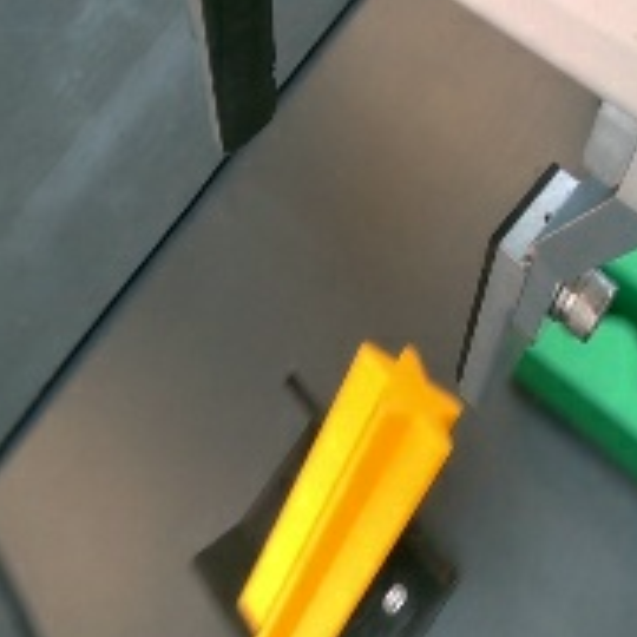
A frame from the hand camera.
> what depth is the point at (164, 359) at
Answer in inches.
16.3 inches or so.
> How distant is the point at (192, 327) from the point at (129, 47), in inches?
Estimated: 6.4 inches.
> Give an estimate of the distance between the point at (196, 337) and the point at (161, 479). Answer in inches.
It's about 3.2 inches.
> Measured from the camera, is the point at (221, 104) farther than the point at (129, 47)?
No
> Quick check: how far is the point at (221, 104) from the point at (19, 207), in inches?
It's about 12.7 inches.
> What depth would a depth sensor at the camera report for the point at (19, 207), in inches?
15.9 inches, roughly.
